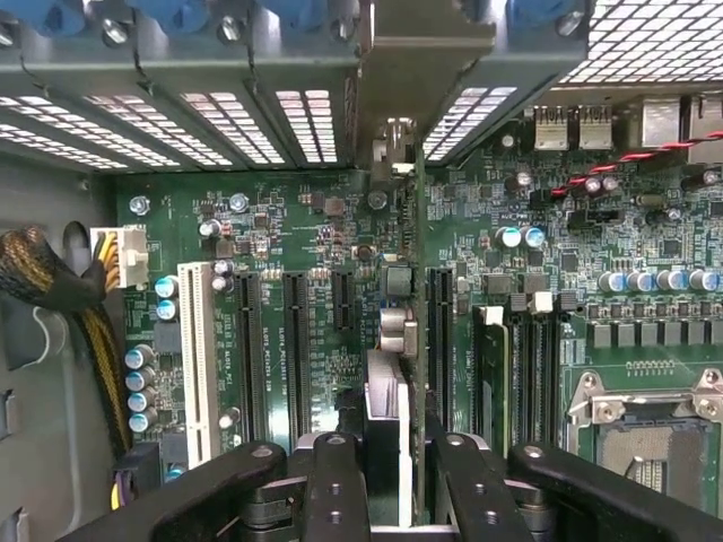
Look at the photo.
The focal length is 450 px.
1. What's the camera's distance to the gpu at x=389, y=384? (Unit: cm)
Around 12.5cm.
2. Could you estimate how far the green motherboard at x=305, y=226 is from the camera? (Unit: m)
0.189m from the camera.
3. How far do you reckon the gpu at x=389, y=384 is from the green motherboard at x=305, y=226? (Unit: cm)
Somewhere around 8.8cm.
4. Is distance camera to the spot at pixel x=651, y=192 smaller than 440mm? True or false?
true
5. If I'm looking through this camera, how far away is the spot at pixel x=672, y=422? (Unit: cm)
19.6cm or so.
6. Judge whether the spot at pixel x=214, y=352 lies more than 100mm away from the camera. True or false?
true
